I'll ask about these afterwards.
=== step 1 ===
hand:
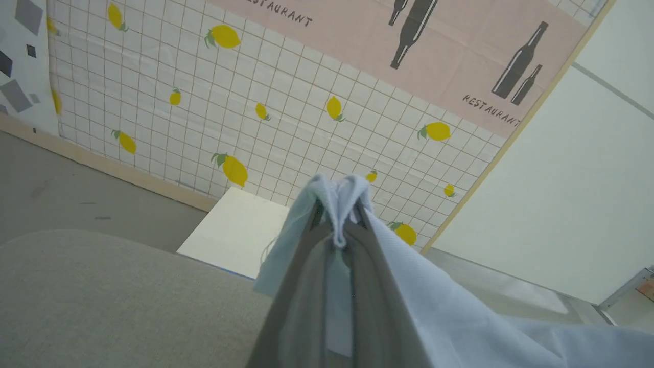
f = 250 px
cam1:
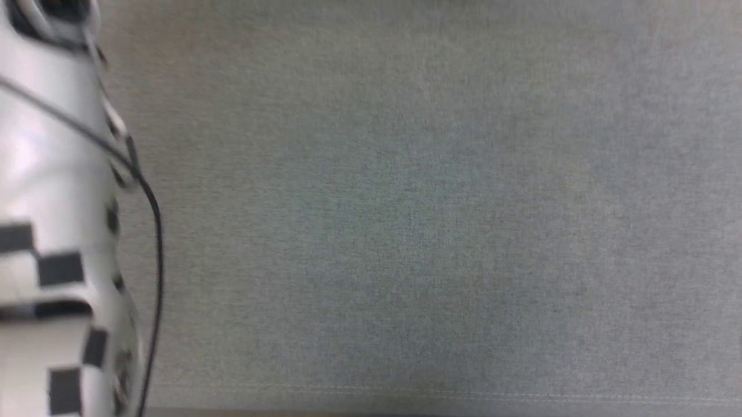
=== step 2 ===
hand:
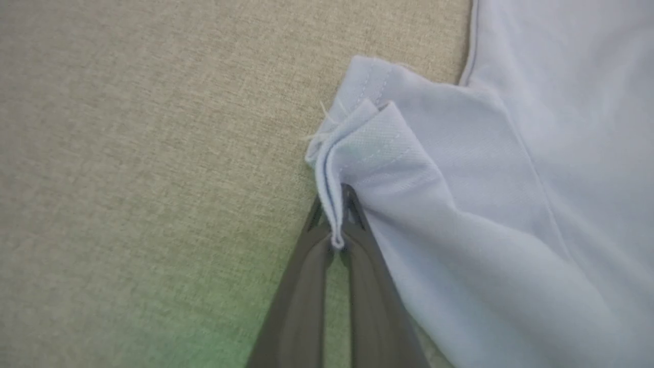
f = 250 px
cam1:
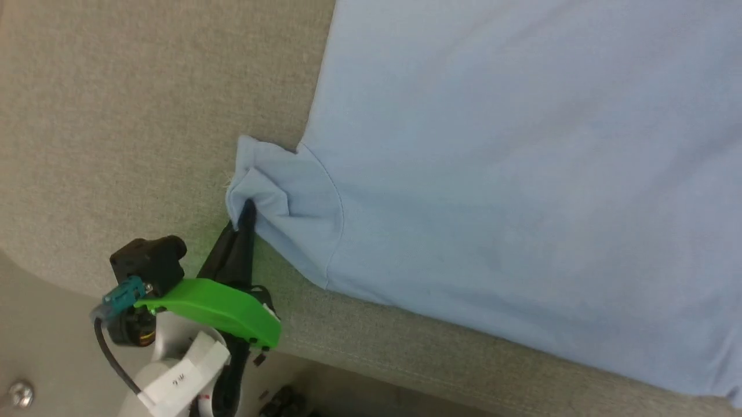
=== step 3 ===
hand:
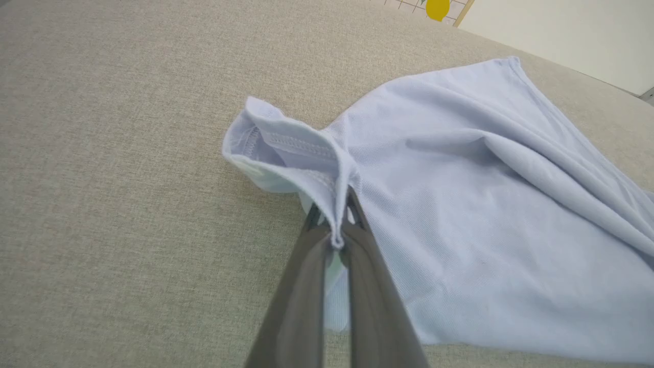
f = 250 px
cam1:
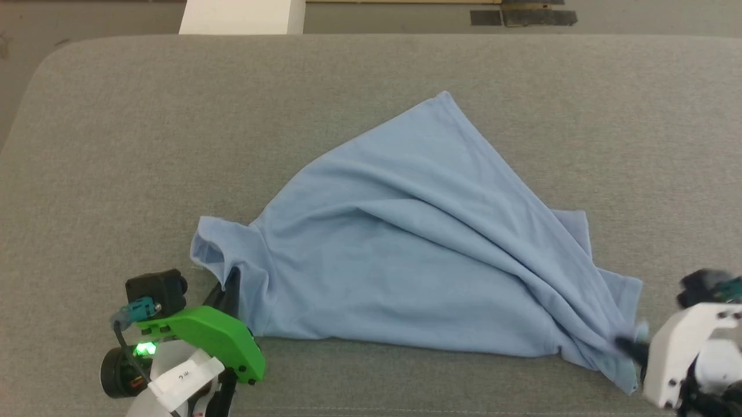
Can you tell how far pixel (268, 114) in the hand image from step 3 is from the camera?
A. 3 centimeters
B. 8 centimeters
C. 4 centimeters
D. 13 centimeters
D
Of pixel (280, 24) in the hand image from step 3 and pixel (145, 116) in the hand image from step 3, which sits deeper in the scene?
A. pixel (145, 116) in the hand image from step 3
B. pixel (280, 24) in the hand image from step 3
B
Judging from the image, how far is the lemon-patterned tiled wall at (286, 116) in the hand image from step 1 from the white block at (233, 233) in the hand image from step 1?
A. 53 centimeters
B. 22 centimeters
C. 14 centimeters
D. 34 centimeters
D
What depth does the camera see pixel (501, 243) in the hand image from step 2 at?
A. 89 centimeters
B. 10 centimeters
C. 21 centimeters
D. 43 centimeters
B
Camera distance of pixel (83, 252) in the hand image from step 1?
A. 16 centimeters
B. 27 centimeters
B
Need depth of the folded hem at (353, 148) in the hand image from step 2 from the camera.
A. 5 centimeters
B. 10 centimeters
B
